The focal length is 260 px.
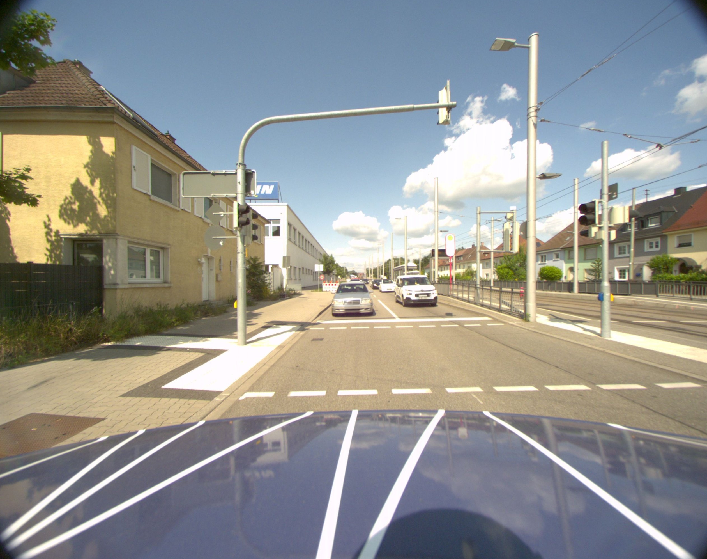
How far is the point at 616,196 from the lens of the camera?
5.56m

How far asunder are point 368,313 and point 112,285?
334 inches

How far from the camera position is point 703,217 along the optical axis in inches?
943

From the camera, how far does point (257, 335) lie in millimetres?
7466

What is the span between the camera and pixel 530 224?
25.5ft

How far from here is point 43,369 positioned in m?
4.54

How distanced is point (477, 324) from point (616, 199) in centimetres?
466

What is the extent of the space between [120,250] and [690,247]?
140 feet

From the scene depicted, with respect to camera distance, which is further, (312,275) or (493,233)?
(312,275)

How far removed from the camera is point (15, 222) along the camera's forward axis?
7.17 metres

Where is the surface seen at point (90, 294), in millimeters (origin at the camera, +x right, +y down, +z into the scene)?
(-7165, 415, 7036)

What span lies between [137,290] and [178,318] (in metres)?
1.47

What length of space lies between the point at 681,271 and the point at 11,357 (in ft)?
145

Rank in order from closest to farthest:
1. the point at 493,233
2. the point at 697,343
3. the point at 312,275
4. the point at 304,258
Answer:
the point at 697,343, the point at 493,233, the point at 304,258, the point at 312,275

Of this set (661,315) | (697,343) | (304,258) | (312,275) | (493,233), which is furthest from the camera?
(312,275)

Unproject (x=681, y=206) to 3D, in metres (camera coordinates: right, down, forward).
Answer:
(35.23, -7.81, 27.12)

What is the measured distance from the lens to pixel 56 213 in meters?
7.19

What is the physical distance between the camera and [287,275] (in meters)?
29.4

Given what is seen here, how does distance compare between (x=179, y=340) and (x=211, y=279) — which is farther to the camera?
(x=211, y=279)

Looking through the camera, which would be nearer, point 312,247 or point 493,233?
point 493,233

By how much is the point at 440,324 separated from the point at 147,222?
33.8 ft

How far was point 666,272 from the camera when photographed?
74.4 feet

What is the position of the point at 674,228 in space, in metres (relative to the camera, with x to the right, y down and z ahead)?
(32.25, -5.06, 25.37)
